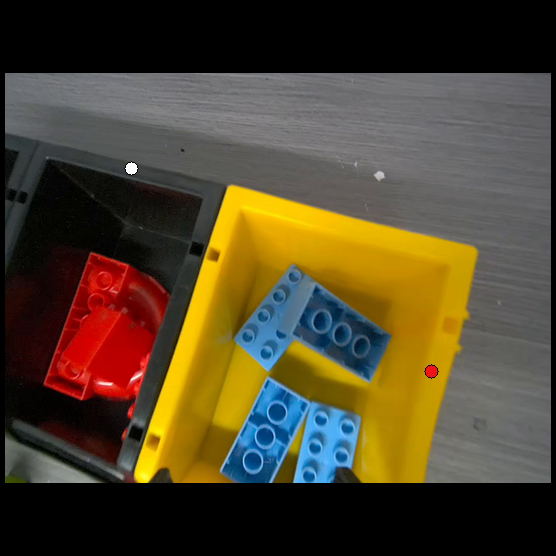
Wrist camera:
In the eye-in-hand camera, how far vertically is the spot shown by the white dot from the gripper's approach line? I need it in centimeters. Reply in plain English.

The tool-frame vertical offset from the gripper line to the spot shown by the white dot comes out to 8.8 centimeters up.

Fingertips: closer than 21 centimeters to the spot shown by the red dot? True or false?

true

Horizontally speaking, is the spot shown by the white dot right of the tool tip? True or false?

false

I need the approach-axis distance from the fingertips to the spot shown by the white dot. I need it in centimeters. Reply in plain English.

The forward distance from the fingertips along the gripper's axis to the spot shown by the white dot is 11.0 centimeters.

